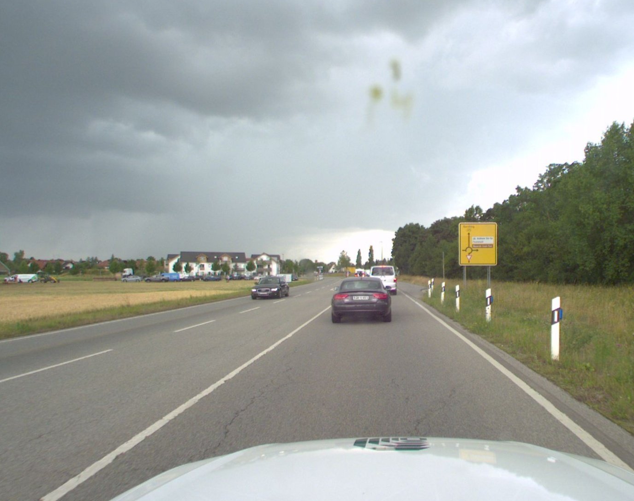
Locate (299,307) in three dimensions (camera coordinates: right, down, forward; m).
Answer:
(-0.63, 2.62, 20.97)

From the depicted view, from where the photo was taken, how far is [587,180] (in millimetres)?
22041

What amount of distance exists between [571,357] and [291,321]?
953 cm

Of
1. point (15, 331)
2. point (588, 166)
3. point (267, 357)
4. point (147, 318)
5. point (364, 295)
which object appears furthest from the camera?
point (588, 166)

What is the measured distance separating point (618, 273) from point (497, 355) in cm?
2254

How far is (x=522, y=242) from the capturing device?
36530 mm

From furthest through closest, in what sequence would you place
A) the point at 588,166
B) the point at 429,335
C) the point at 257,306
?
the point at 588,166 > the point at 257,306 > the point at 429,335

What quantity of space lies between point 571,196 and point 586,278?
540 cm

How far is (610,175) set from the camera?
2308 cm

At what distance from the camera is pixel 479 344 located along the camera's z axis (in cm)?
858

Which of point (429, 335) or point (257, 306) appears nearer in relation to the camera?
point (429, 335)

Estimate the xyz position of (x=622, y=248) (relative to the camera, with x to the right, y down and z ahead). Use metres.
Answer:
(17.08, -0.14, 22.66)

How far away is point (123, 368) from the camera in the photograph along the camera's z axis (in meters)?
8.05

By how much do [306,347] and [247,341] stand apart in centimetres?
181

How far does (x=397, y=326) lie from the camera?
12.2 m

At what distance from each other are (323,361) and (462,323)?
19.7 ft

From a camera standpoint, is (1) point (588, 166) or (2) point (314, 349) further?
(1) point (588, 166)

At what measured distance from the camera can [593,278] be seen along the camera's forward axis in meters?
26.0

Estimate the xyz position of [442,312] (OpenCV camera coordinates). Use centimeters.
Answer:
(475, 228, 1606)

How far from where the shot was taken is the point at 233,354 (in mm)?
8921

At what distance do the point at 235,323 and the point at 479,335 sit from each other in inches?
314

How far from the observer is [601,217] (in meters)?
22.2
